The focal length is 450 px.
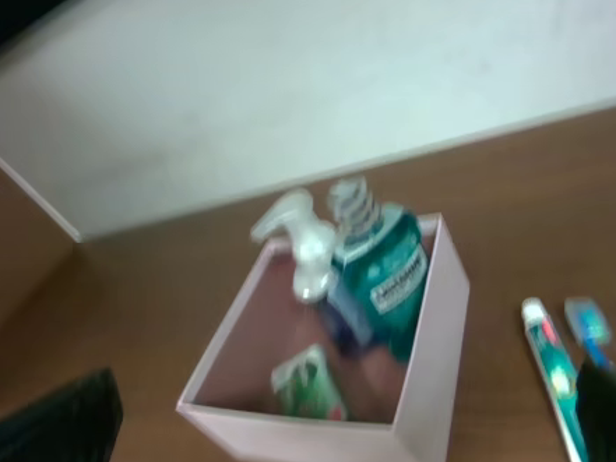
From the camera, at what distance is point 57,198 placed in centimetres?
104.8

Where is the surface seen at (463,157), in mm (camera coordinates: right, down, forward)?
(211, -100, 601)

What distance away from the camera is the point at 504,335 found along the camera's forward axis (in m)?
0.38

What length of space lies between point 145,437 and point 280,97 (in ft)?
1.55

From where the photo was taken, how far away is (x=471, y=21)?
20.36 inches

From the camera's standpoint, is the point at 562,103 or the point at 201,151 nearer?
the point at 562,103

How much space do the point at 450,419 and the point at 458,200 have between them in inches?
10.83

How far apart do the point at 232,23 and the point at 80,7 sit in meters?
0.24

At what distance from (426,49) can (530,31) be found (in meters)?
0.12

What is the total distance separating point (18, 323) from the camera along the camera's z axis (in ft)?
2.96

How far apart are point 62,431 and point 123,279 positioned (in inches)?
31.30

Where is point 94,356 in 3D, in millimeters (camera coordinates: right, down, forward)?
(-305, 180, 671)

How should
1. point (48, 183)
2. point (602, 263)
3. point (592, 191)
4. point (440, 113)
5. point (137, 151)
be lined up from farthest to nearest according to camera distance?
point (48, 183)
point (137, 151)
point (440, 113)
point (592, 191)
point (602, 263)

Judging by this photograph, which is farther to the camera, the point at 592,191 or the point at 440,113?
the point at 440,113

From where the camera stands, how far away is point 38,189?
1046mm

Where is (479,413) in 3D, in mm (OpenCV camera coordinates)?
(131, 139, 337)

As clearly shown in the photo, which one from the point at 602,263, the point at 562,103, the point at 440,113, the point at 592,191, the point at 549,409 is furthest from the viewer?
the point at 440,113

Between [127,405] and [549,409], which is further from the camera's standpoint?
[127,405]

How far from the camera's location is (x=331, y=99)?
650 millimetres

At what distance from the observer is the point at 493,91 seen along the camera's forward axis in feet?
1.85

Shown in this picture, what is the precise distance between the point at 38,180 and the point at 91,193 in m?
0.14

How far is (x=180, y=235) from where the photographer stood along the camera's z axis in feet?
2.80

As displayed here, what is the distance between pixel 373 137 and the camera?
2.199 feet
